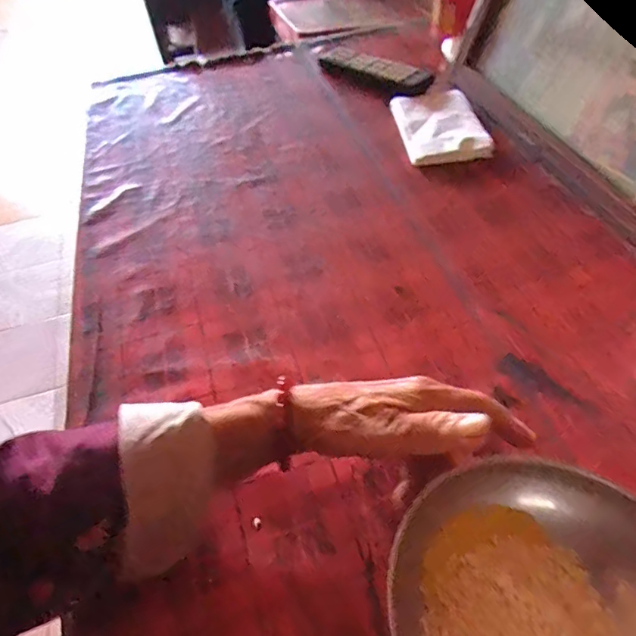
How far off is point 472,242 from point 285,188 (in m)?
0.21

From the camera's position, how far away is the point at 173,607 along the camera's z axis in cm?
28.5

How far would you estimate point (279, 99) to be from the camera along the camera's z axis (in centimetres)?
69.2

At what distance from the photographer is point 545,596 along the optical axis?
0.26m

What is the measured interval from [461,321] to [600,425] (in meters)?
0.13

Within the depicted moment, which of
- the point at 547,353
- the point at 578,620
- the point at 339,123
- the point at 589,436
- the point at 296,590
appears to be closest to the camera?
the point at 578,620

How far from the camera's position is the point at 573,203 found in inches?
19.46

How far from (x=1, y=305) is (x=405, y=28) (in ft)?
5.03

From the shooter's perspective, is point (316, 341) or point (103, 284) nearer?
point (316, 341)

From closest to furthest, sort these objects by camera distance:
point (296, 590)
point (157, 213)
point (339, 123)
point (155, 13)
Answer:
point (296, 590), point (157, 213), point (339, 123), point (155, 13)

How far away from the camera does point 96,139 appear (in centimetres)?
63.3

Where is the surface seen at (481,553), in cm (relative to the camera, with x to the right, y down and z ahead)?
(9.2, 13.2, 27.2)

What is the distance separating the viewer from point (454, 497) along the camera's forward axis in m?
0.28

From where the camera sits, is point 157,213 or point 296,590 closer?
point 296,590

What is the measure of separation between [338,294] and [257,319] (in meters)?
0.08

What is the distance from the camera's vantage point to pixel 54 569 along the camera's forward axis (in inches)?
10.26

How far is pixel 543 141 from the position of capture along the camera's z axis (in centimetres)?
55.1

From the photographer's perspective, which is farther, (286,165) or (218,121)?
(218,121)

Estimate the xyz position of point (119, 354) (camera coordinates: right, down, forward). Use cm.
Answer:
(-16.7, 3.1, 40.6)

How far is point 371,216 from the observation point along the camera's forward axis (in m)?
0.51

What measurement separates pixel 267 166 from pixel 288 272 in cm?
17.8

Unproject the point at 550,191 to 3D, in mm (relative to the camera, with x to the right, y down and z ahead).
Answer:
(247, -135, 514)

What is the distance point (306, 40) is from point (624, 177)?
56.6 centimetres
